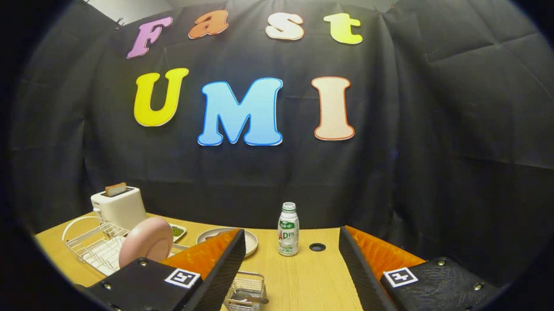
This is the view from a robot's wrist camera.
* **depth at the small bottle at (287,229):** 19.2 inches
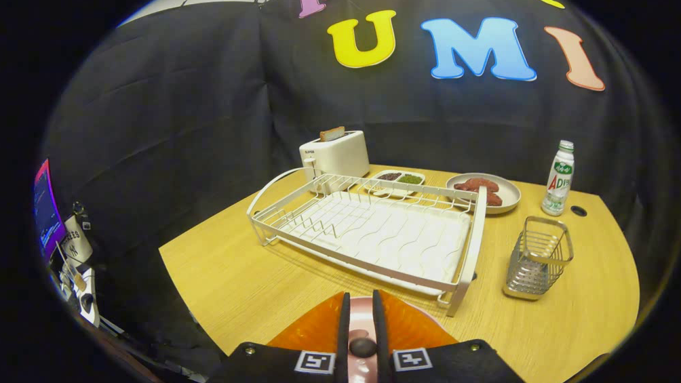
* **depth at the surface at (342,61):** 29.4 inches
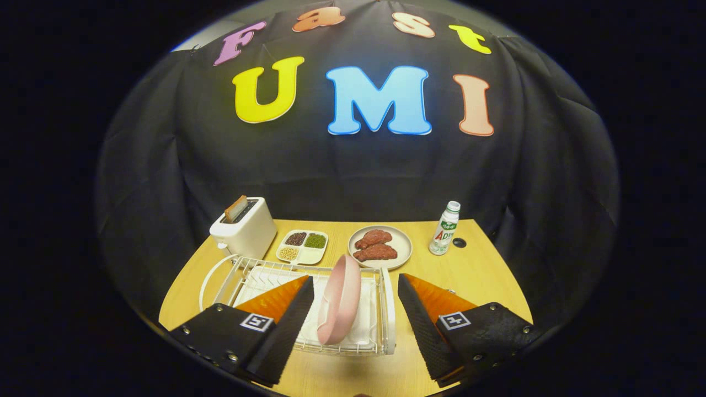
* **depth at the surface at (504,252):** 27.4 inches
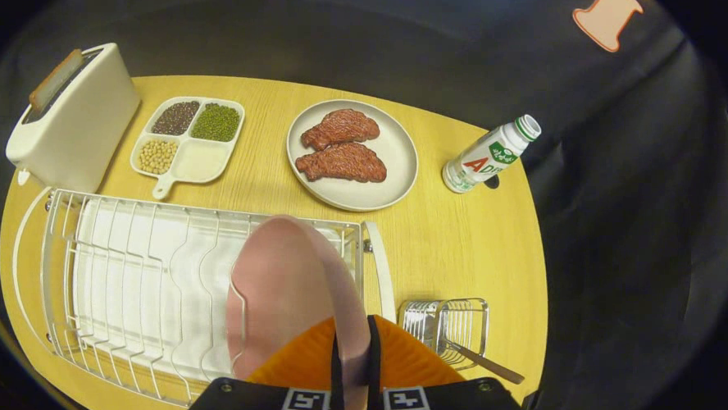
* **depth at the pale dish at (392,161):** 16.5 inches
